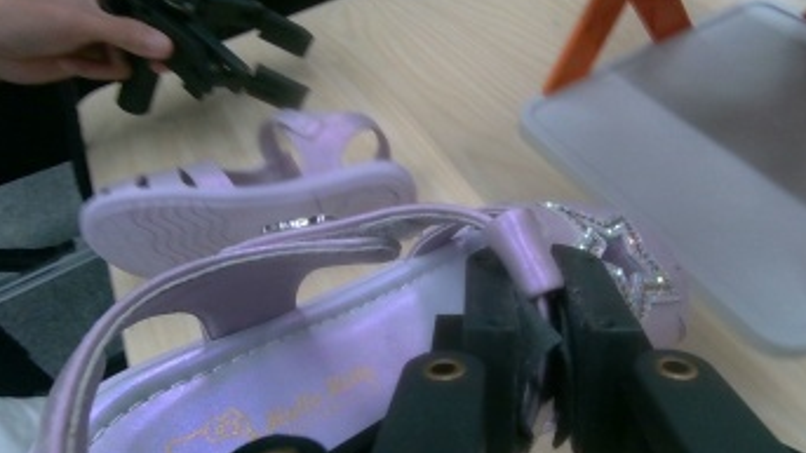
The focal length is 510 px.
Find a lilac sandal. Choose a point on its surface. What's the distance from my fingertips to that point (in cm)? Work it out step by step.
Where the fingertips would meet: pixel (521, 281), depth ≈ 11.2 cm
Lilac sandal: pixel (165, 219), depth ≈ 26.3 cm
Ahead = object depth − fingertip depth = 26.3 − 11.2 = 15.1 cm
Right of the fingertips ≈ -17.2 cm
Down from the fingertips ≈ -2.3 cm
Distance = √(ahead² + right² + down²) = √(15.1² + (-17.2)² + (-2.3)²) = 23.0 cm
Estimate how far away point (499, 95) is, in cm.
39.9
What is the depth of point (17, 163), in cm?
117.7
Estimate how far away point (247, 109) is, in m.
0.418
